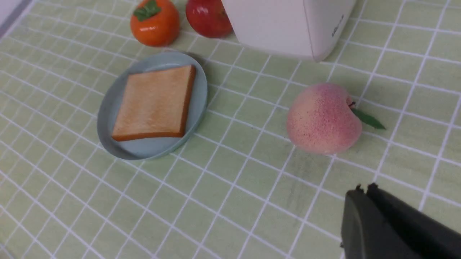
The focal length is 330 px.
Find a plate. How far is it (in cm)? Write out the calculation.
Position in the image: (151, 148)
Edge pixels: (104, 147), (202, 68)
Apparent size = √((202 - 104)² + (147 - 68)²) = 126 px
Physical size ≈ 18.7 cm
Distance = focal length × physical size / apparent size = 330 × 18.7 / 126 = 49.0 cm
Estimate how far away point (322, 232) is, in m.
0.344
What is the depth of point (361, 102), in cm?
39.5
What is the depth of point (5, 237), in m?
0.500
